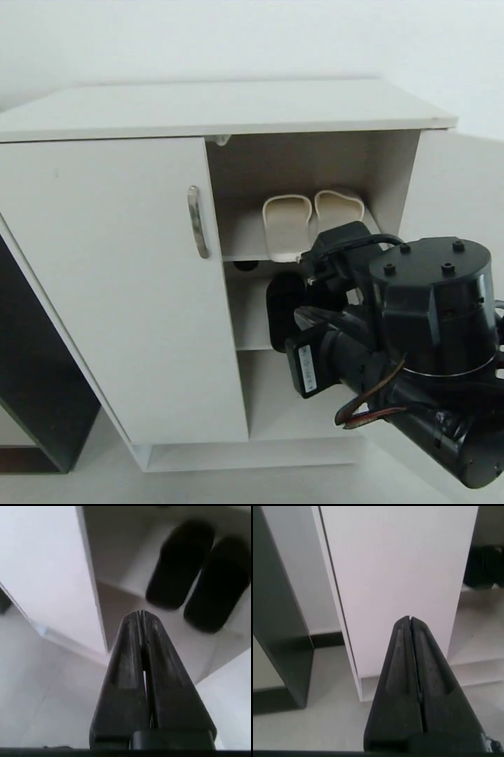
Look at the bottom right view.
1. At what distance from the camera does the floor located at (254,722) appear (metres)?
Looks like 0.737 m.
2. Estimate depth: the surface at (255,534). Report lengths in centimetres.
Close to 56.5 cm.
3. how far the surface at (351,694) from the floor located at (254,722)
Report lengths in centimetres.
About 31.4 cm apart.
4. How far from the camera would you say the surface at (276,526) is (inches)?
Approximately 25.5 in.
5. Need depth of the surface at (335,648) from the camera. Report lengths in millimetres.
It's 951 mm away.
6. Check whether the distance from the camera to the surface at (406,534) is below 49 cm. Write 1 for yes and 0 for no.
1
